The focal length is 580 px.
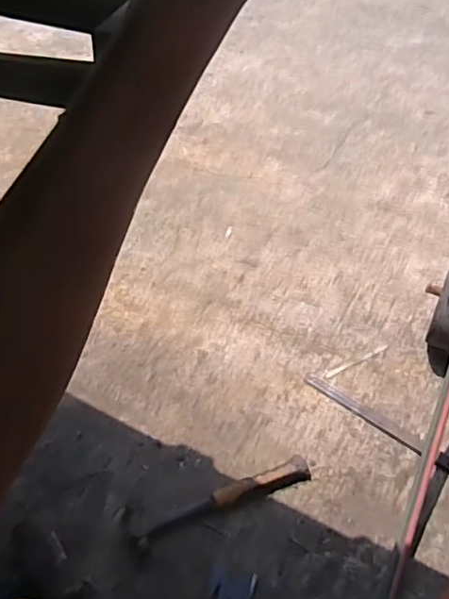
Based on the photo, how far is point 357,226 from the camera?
60.64 inches

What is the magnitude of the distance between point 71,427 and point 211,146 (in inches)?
38.99

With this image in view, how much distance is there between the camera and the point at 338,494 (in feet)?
3.444

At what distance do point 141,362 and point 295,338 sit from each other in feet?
1.127

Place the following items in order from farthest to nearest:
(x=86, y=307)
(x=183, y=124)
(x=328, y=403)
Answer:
(x=183, y=124) → (x=328, y=403) → (x=86, y=307)

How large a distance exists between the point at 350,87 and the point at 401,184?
61.2 centimetres

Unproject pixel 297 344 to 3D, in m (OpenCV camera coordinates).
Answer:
(0.163, 0.099, 1.277)

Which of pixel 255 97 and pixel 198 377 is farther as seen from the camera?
pixel 255 97

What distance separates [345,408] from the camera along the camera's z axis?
45.86 inches

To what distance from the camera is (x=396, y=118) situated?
1914 millimetres

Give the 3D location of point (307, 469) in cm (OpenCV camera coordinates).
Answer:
(15.4, 31.0, 106.5)

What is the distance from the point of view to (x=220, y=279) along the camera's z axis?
4.676 feet

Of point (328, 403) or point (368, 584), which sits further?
point (328, 403)

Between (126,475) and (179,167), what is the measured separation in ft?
3.145

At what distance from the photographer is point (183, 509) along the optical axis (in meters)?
1.033

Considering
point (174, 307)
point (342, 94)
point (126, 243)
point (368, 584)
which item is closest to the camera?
point (368, 584)

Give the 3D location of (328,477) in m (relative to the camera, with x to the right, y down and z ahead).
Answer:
(0.193, 0.328, 1.069)

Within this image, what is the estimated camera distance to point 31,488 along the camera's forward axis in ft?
3.480

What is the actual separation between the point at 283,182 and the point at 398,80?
808 millimetres

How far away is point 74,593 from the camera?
2.960 feet

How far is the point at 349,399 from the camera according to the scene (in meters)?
1.182

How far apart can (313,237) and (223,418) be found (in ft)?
1.911

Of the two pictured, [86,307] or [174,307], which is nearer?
[86,307]
